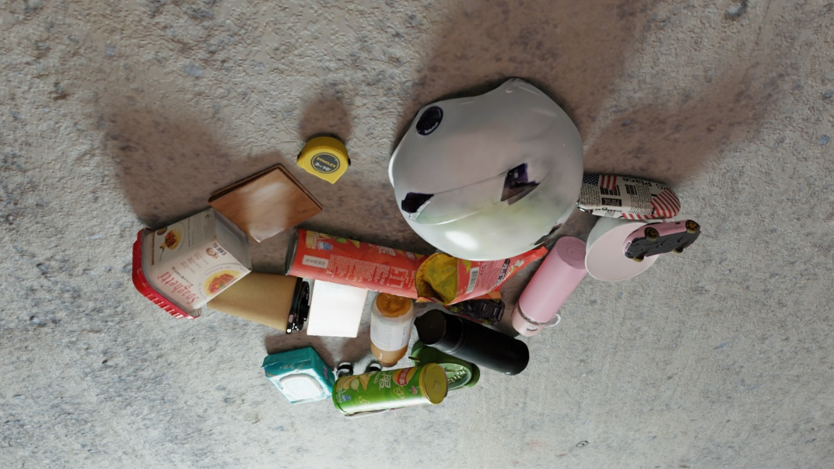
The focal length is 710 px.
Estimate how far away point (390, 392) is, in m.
1.228
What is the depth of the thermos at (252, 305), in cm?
106.9
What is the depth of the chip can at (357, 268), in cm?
104.0
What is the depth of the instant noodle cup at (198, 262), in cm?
97.0
